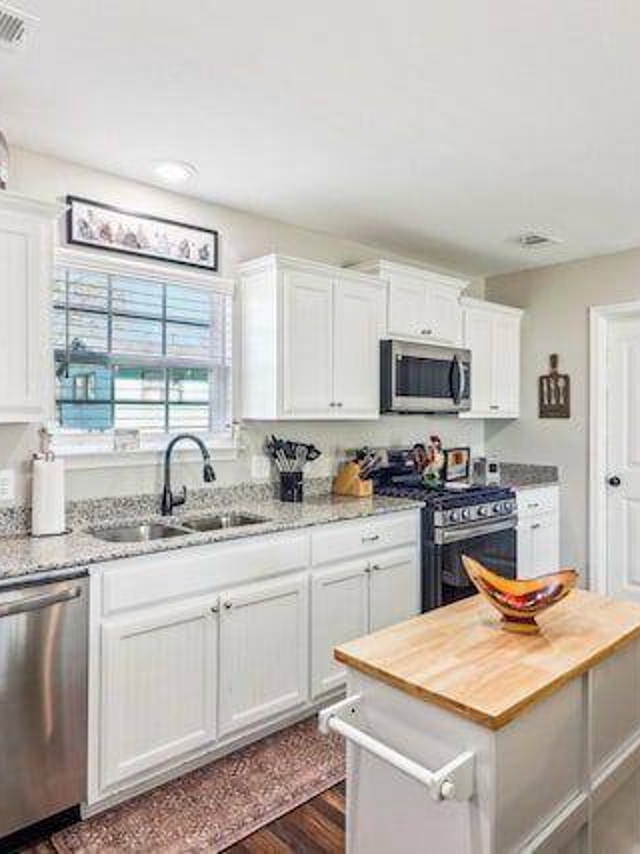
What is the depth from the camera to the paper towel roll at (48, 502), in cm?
239.5
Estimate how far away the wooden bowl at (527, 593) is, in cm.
159.0
